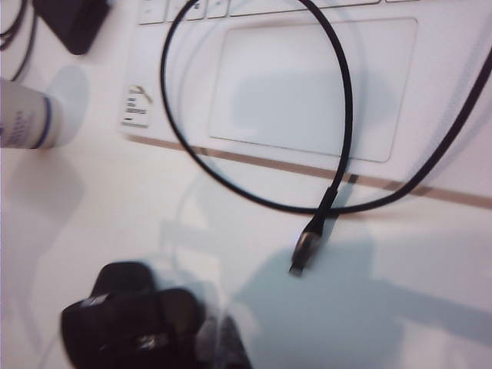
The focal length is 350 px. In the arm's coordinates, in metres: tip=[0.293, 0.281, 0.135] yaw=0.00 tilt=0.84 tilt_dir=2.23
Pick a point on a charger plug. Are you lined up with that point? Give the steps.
Charger plug: at (307, 247)
Spot straight below the gripper: (346, 271)
Gap right in the picture: about -0.017 m
Gap up in the picture: about 0.011 m
Picture right, in the arm's axes = (cos(yaw), sin(yaw)) = (cos(0.00), sin(0.00)) = (1.000, 0.000)
Picture up, in the arm's axes = (-sin(yaw), cos(yaw)) = (0.000, 1.000)
Move = gap right * picture right + gap up * picture up = -0.017 * (1.000, 0.000) + 0.011 * (0.000, 1.000) = (-0.017, 0.011) m
Goal = tip + move = (0.293, 0.281) + (-0.017, 0.011) = (0.276, 0.292) m
Length of the move = sqrt((-0.017)^2 + 0.011^2) = 0.02025 m
Lined up (within 0.02 m)? 0.02025 >= 0.02, so no
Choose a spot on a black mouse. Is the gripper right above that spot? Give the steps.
Black mouse: at (131, 324)
Spot straight below the gripper: (346, 271)
Gap right in the picture: about -0.116 m
Gap up in the picture: about -0.039 m
Picture right, in the arm's axes = (cos(yaw), sin(yaw)) = (cos(0.00), sin(0.00)) = (1.000, 0.000)
Picture up, in the arm's axes = (-sin(yaw), cos(yaw)) = (0.000, 1.000)
Move = gap right * picture right + gap up * picture up = -0.116 * (1.000, 0.000) + (-0.039) * (0.000, 1.000) = (-0.116, -0.039) m
Goal = tip + move = (0.293, 0.281) + (-0.116, -0.039) = (0.177, 0.242) m
Length of the move = sqrt((-0.116)^2 + (-0.039)^2) = 0.122 m
Lined up (within 0.02 m)? 0.122 >= 0.02, so no
